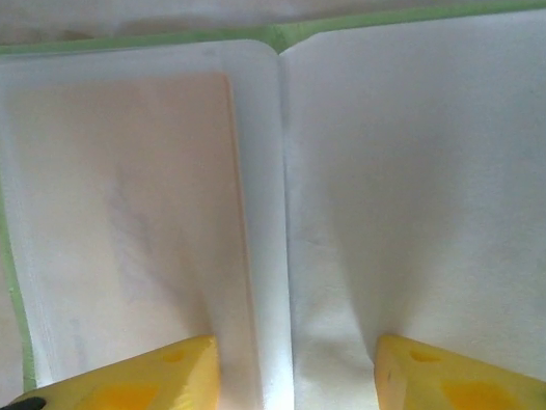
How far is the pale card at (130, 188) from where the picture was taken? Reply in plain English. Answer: About 104mm from the camera.
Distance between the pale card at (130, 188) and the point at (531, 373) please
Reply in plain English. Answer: Looks like 103mm.
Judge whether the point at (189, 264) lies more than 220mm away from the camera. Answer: Nope.
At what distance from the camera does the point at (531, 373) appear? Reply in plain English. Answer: Depth: 86mm.
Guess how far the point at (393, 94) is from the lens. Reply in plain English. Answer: 82mm.
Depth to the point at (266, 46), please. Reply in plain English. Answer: Maybe 87mm.
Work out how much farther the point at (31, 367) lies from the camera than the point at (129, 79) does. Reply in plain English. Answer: 33mm behind.
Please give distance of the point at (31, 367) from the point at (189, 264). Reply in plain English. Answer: About 71mm, straight-line.
